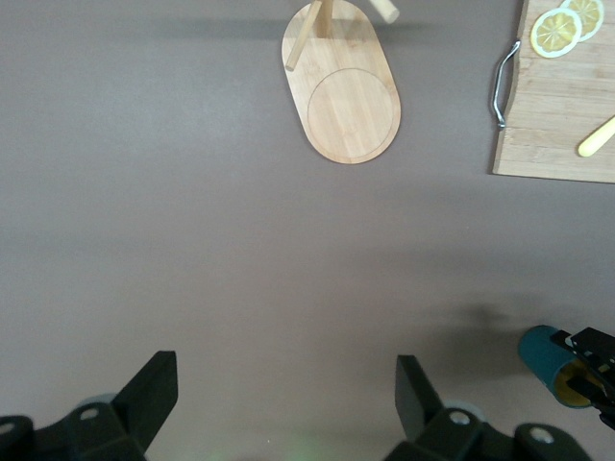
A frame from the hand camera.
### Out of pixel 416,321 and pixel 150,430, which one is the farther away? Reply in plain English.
I think pixel 416,321.

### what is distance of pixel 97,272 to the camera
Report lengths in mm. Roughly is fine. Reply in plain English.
586 mm or so.

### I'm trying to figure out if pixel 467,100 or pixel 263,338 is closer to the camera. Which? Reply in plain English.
Pixel 467,100 is closest.

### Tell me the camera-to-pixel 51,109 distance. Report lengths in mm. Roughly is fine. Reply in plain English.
About 530 mm from the camera.

